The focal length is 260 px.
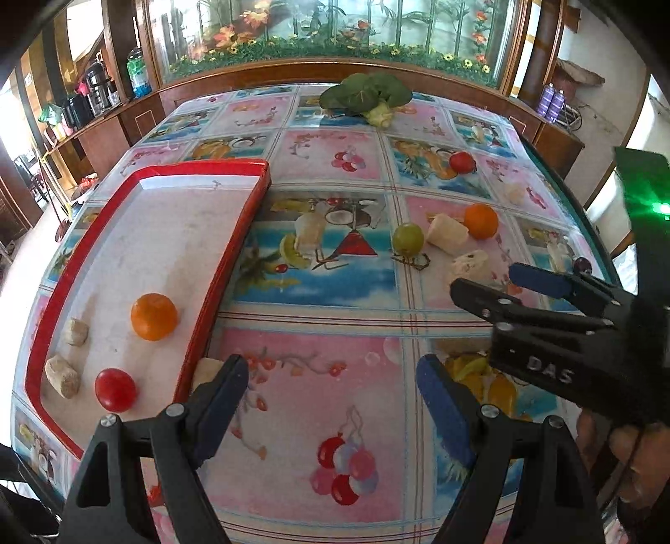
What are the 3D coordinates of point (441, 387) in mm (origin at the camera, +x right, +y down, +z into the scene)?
(42, 38, 86)

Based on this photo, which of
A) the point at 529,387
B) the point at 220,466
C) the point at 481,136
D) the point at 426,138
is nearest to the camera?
the point at 220,466

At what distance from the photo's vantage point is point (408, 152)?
293 mm

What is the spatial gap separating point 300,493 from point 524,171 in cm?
50.5

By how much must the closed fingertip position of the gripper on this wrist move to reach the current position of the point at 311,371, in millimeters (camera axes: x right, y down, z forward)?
(-12, 17, 24)

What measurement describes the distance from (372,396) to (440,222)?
0.141 metres

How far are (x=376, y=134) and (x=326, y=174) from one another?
0.436 ft

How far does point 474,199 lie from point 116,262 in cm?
39.1

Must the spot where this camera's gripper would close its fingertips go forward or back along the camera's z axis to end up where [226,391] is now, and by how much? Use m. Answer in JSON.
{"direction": "back", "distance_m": 0.045}

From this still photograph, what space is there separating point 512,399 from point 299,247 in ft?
0.672

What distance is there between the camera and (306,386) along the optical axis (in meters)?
0.150

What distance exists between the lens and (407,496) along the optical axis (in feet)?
0.366

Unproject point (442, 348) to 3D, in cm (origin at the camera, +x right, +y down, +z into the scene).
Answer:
(7.7, 4.2, 16.3)

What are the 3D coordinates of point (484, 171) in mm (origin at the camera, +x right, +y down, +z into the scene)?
(214, -164, 288)

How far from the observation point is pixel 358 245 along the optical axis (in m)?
0.206

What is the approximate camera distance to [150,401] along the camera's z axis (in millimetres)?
131

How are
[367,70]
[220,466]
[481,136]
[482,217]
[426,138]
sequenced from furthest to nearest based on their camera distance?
[367,70], [481,136], [426,138], [482,217], [220,466]

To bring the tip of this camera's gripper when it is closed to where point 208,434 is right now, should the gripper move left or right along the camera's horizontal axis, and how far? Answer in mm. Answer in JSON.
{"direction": "left", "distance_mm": 39}

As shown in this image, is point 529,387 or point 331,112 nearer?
point 529,387

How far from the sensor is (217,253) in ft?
0.641

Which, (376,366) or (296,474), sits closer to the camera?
(296,474)

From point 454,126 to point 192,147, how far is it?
0.442 m

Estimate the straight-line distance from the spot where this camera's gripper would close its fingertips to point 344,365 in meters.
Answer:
0.031

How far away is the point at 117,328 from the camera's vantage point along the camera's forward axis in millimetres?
156

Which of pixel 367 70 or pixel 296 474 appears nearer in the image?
pixel 296 474

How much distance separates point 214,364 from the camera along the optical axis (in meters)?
0.132

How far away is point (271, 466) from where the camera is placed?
0.400ft
